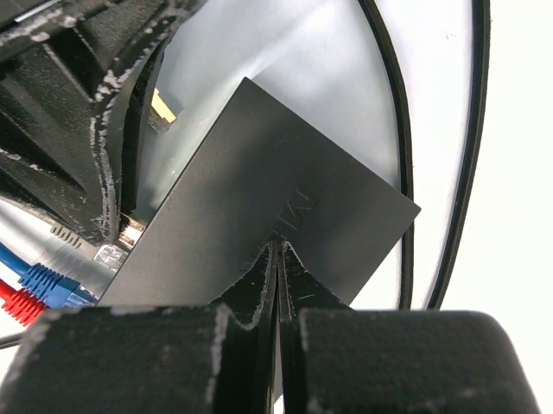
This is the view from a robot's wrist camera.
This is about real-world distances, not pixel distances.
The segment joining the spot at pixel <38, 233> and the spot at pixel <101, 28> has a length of 0.149m.
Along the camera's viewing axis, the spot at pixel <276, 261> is 0.117m out.
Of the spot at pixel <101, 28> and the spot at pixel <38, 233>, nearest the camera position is the spot at pixel <101, 28>.
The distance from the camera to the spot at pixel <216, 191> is 0.167m.
